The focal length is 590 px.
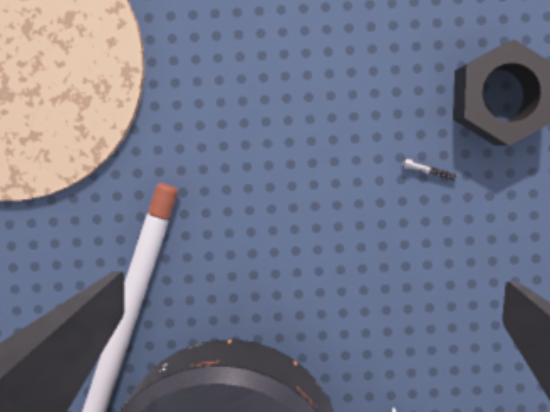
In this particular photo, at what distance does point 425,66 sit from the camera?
0.703ft

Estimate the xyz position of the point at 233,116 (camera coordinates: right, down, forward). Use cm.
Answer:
(-1.5, -3.4, 22.0)

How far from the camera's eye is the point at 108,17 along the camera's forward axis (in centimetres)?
21.5

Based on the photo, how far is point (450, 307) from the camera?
22.3 cm

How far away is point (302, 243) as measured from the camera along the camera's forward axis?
224mm

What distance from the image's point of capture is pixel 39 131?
22.1cm

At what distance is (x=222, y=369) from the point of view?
7.79 inches

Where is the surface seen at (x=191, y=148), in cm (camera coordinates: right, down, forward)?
(-3.1, -2.2, 22.2)

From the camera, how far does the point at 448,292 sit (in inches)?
8.77

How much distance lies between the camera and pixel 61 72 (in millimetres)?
218
